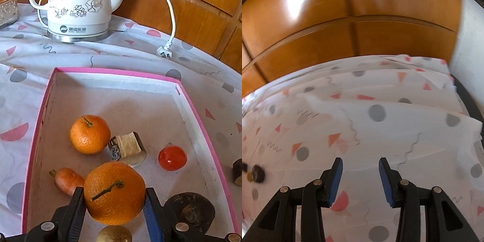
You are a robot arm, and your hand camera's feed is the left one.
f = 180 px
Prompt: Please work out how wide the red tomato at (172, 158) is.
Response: Around 3 cm

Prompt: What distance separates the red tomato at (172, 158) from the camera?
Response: Around 17 cm

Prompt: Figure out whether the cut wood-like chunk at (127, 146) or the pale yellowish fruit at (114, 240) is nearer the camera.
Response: The pale yellowish fruit

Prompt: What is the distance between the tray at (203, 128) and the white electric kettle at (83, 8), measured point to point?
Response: Around 31 cm

